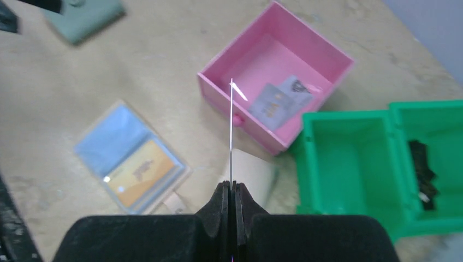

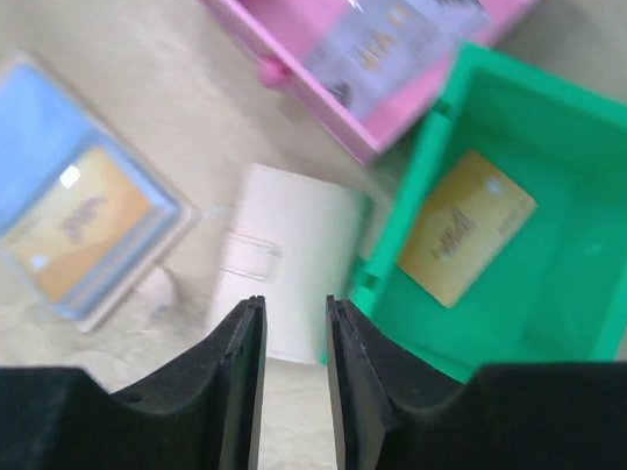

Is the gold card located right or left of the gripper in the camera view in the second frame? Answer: right
